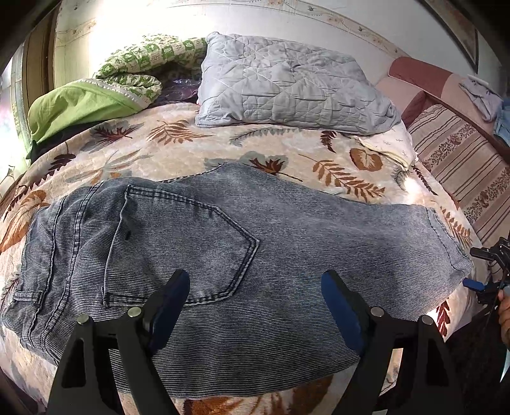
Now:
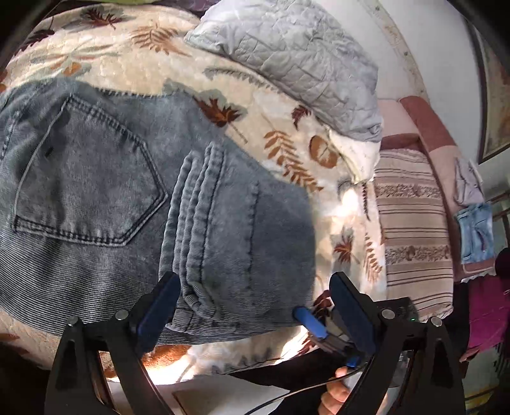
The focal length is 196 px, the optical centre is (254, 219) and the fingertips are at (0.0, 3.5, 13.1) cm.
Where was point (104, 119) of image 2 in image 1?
[170, 197]
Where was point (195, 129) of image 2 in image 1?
[254, 182]
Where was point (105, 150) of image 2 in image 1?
[183, 222]
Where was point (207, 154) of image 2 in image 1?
[276, 198]
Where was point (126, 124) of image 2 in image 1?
[192, 197]
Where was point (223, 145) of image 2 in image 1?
[286, 187]
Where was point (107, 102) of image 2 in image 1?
[167, 184]
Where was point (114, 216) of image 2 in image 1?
[213, 275]
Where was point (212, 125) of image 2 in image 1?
[267, 174]
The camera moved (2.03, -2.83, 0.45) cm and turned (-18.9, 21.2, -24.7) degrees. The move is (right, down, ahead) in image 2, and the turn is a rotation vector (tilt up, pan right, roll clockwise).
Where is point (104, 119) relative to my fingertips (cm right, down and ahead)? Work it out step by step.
Match in image 1: (170, 197)
Lens distortion: too large to triangulate
Depth by eye ≈ 11.5 cm
Right of the camera ≈ -12.9 cm
Down from the camera ≈ -8.6 cm
Offset = (right, down, depth) − fingertips = (-12.9, -8.6, 11.5) − (0.0, 3.5, 13.1) = (-12.9, -12.1, -1.6) cm
Between the fingers? no
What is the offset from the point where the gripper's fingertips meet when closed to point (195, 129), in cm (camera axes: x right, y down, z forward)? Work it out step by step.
Match in image 1: (254, 182)
Lens distortion: too large to triangulate
Depth by eye ≈ 19.3 cm
Right of the camera ≈ -6.5 cm
Down from the camera ≈ -10.0 cm
Offset = (right, down, depth) − fingertips = (-6.5, -10.0, 19.3) − (0.0, 3.5, 13.1) = (-6.5, -13.5, 6.2) cm
Between the fingers? no
